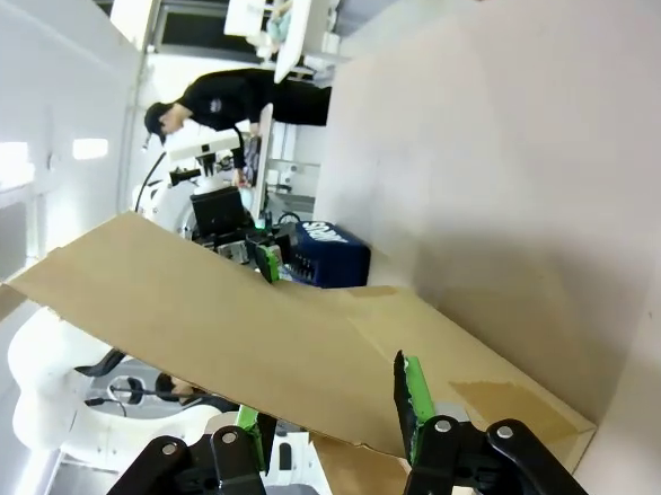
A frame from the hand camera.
<question>Compute the depth of the point at (563, 427) in camera coordinates.
(1) 17.5 cm (2) 30.8 cm</question>
<answer>(1) 17.5 cm</answer>
<question>How far is the point at (248, 34) from me, looking through this camera?
(1) 393.9 cm (2) 665.9 cm (3) 233.0 cm</question>
<answer>(1) 393.9 cm</answer>
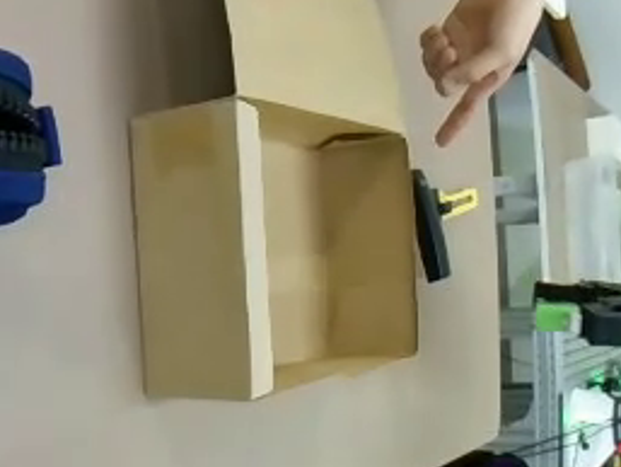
<question>Compute the depth of the point at (95, 78) in camera coordinates.
(1) 33.1 cm (2) 53.4 cm (3) 86.3 cm</question>
<answer>(2) 53.4 cm</answer>
<question>How far is the point at (259, 30) from me, looking through this camera?
(1) 19.0 cm (2) 27.0 cm (3) 38.4 cm (4) 54.5 cm</question>
<answer>(4) 54.5 cm</answer>
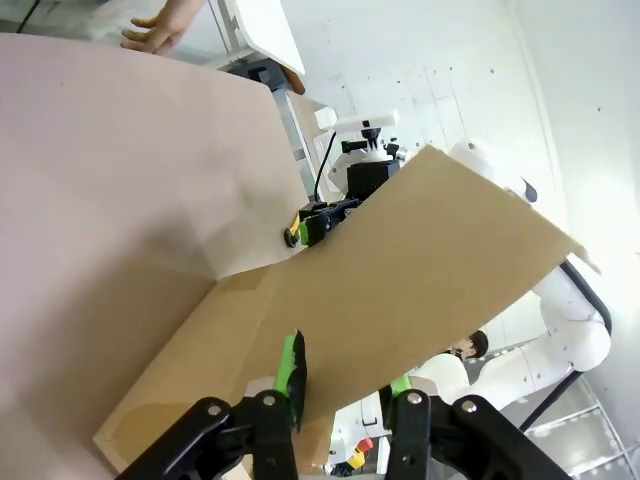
<question>Compute the depth of the point at (522, 442) in camera coordinates.
(1) 26.8 cm (2) 8.2 cm (3) 14.9 cm (4) 4.6 cm</question>
<answer>(2) 8.2 cm</answer>
<question>How far is the point at (357, 98) from me, looking through this camera?
(1) 144.5 cm (2) 574.0 cm (3) 288.0 cm</question>
<answer>(3) 288.0 cm</answer>
